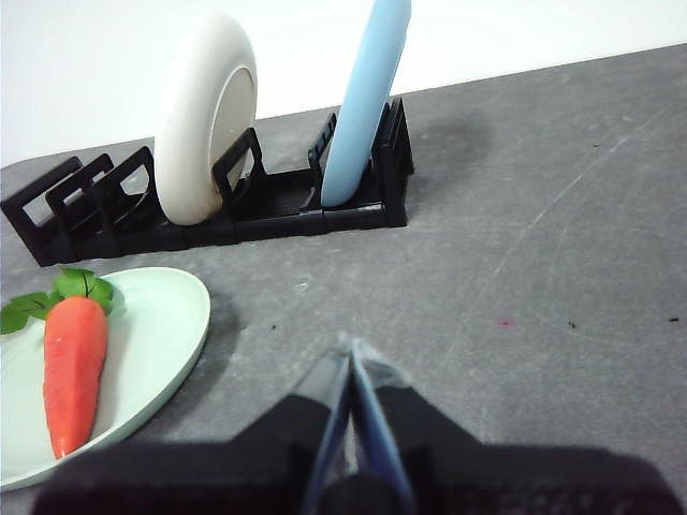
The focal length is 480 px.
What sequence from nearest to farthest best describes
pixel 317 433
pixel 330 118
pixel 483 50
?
1. pixel 317 433
2. pixel 330 118
3. pixel 483 50

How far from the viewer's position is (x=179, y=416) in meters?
0.296

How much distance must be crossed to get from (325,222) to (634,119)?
324 mm

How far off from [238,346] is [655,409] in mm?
248

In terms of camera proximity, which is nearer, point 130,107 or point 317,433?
point 317,433

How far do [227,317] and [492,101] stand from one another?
0.446 metres

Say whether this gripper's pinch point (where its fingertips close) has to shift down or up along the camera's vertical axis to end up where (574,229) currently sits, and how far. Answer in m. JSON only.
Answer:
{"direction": "up", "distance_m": 0.046}

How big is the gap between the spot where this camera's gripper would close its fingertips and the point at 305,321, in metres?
0.214

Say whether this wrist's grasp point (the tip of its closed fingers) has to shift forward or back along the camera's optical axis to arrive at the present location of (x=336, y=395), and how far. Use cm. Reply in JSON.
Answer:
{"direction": "back", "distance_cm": 3.6}

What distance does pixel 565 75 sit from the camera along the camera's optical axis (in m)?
0.634

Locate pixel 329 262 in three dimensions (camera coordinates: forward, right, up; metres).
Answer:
(0.399, -0.019, -0.005)

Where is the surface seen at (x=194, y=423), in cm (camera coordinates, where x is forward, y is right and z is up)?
(28.9, -9.3, -10.0)

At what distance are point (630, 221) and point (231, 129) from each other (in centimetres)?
33.9

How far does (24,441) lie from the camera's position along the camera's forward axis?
0.303 m

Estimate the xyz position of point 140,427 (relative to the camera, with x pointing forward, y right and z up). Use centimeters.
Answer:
(29.6, -12.9, -10.5)

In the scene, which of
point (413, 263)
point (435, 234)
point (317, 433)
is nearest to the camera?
point (317, 433)

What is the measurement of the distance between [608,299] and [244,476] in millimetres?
291

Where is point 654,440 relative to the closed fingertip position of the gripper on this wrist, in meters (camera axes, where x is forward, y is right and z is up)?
(0.083, 0.135, -0.057)

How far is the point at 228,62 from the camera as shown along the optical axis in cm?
40.0

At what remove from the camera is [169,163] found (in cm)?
38.7

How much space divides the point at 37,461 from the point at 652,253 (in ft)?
1.316

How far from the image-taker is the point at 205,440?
281 millimetres

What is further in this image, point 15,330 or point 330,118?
point 330,118

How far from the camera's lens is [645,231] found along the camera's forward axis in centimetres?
33.6

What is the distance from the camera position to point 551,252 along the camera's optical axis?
0.342 m

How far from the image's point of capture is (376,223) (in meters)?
0.427
